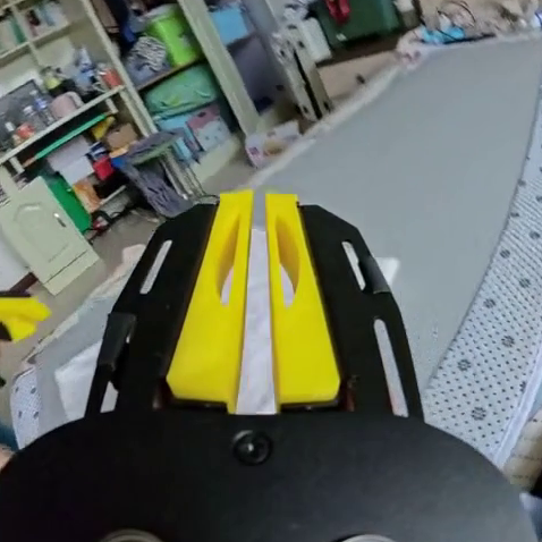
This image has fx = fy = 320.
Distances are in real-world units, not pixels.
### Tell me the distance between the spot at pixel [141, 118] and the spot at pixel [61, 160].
Looks like 3.2 ft.

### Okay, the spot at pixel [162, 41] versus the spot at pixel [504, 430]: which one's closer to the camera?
Looks like the spot at pixel [504, 430].

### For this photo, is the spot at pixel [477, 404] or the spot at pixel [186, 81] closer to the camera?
That would be the spot at pixel [477, 404].

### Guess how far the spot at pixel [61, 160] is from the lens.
About 9.0 ft from the camera.

